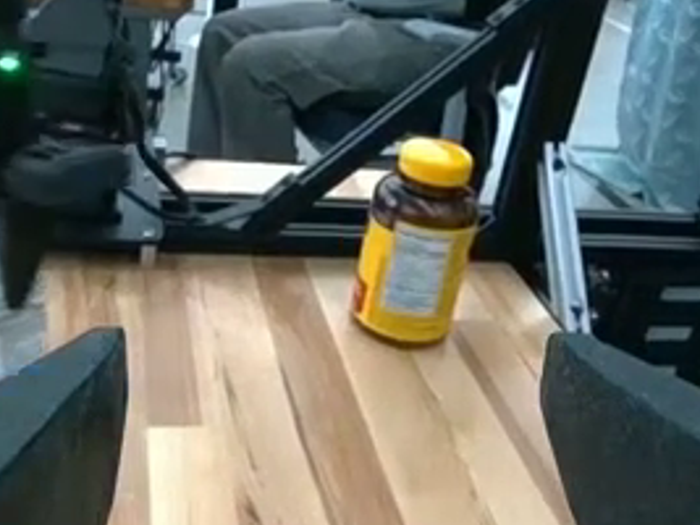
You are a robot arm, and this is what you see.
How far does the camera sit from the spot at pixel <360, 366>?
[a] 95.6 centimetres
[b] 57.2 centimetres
b
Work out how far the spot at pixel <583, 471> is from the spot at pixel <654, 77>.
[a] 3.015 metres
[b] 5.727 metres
a
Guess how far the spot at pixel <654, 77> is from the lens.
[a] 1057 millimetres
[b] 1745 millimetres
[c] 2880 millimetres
c
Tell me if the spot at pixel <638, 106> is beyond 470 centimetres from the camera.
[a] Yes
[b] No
b
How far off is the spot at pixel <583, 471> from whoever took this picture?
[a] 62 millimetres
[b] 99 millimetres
b
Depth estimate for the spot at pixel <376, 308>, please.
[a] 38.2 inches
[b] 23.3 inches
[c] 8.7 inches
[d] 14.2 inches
b
